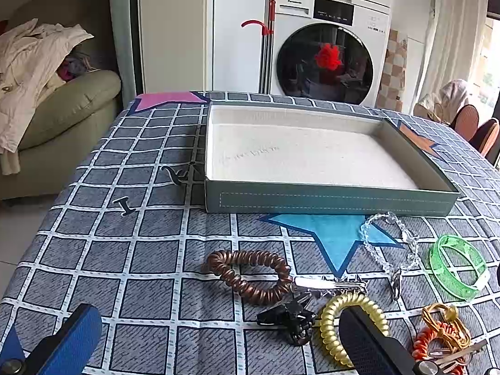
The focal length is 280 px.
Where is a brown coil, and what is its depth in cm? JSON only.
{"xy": [221, 259], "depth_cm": 20.1}
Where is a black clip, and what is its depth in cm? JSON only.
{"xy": [290, 313], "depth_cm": 16.4}
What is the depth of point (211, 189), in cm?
23.7
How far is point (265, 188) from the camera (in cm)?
23.4
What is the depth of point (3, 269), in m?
0.848
